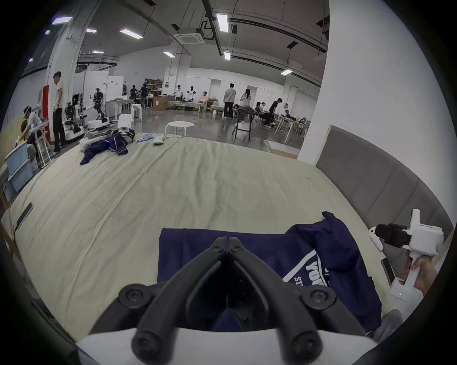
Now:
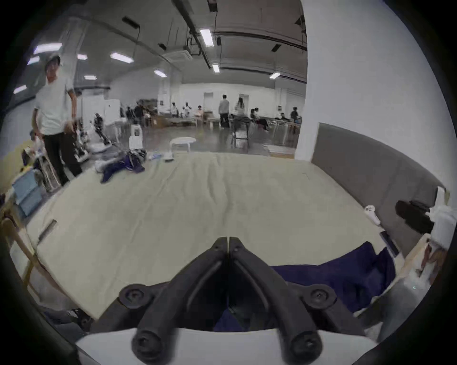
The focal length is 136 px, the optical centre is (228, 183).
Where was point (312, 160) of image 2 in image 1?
[317, 164]
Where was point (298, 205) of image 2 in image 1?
[301, 218]
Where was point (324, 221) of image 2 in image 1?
hidden
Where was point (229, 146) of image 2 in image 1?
[229, 136]
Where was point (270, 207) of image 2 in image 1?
[267, 217]
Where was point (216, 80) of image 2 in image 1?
[225, 68]
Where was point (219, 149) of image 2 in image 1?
[217, 138]
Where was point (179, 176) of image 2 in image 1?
[164, 163]
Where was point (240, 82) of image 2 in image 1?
[250, 73]
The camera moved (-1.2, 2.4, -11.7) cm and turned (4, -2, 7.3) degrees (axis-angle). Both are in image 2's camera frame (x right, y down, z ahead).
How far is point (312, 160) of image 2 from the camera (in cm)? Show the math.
In image 1: (317, 164)
Lens distortion: too large to triangulate
Depth by eye ≈ 109.6 cm
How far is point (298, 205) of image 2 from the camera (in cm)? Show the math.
In image 1: (301, 218)
Lens distortion: too large to triangulate
Depth by eye ≈ 53.3 cm
